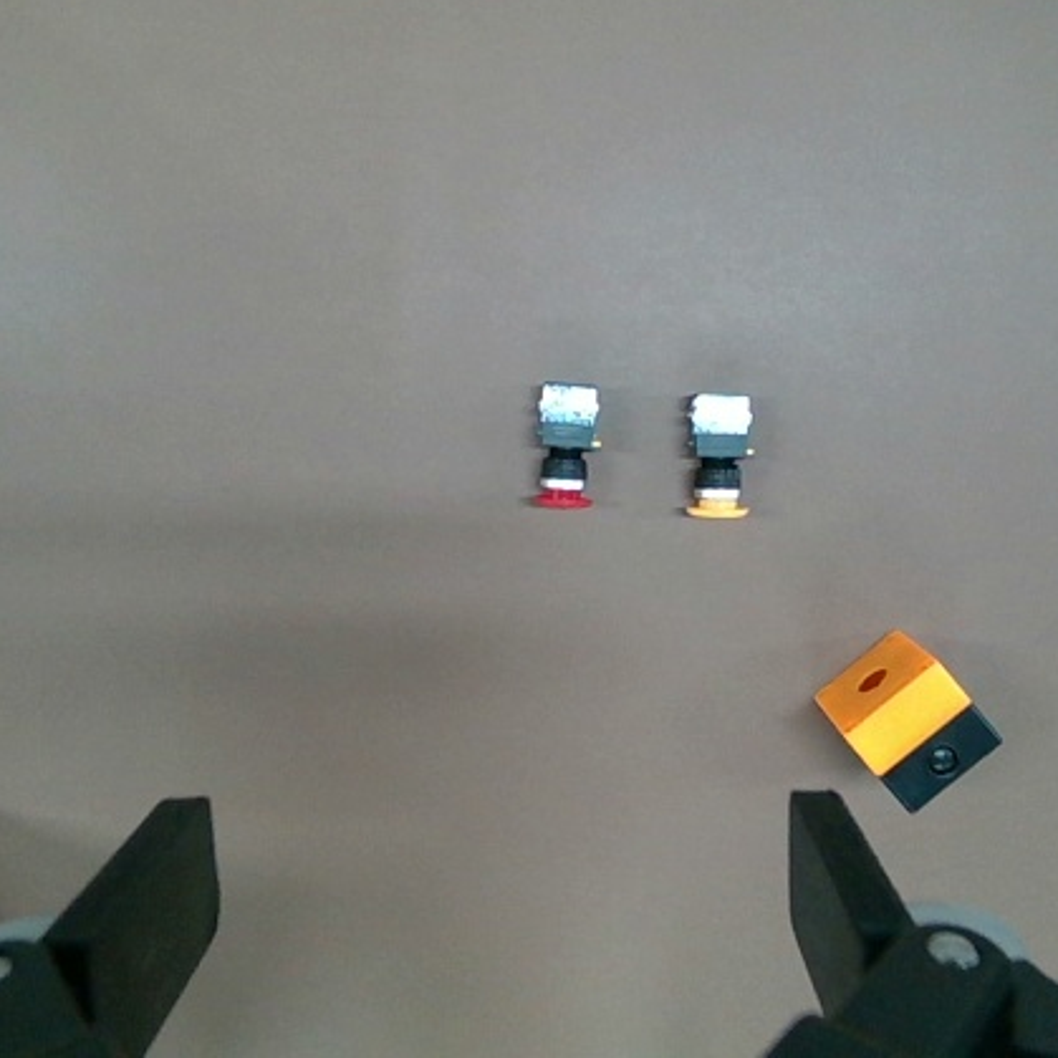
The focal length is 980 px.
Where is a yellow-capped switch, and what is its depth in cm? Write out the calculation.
Location: (900, 710)
Edge pixels: (859, 660), (955, 777)
Apparent size = √((955 - 859)² + (777 - 660)²) = 151 px
Real size ≈ 8.9 cm
Distance = focal length · real size / apparent size = 980 · 8.9 / 151 = 57.8 cm
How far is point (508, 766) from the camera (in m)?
0.653
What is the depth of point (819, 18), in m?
0.610
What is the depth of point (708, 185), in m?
0.619
